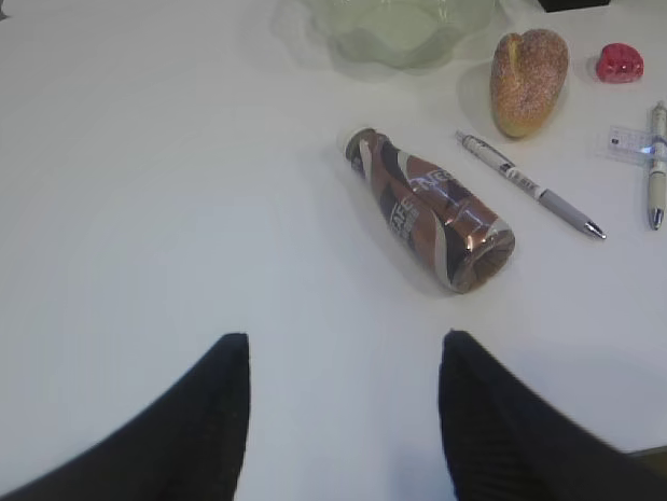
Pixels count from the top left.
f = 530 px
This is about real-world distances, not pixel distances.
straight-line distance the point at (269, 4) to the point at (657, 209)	45.2 cm
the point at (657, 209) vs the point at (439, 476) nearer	the point at (439, 476)
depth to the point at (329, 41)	55.6 cm
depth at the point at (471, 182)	43.3 cm
